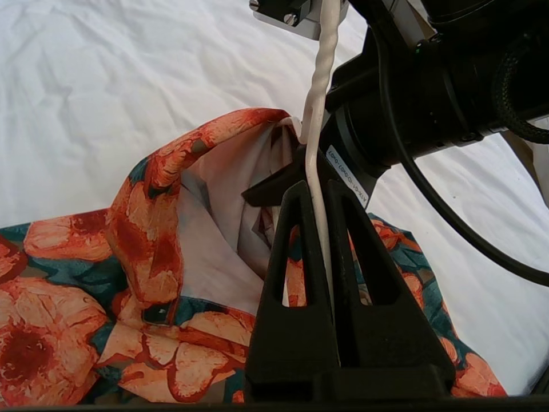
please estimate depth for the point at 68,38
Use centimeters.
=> ~45.5 centimeters.
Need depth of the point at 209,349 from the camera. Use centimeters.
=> ~29.9 centimeters.
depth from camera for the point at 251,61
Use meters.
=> ~0.531 meters.
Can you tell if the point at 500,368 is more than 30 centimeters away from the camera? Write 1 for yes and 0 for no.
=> 1
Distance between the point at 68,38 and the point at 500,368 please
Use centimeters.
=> ~65.3 centimeters.
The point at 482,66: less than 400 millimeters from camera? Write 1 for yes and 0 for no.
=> 1
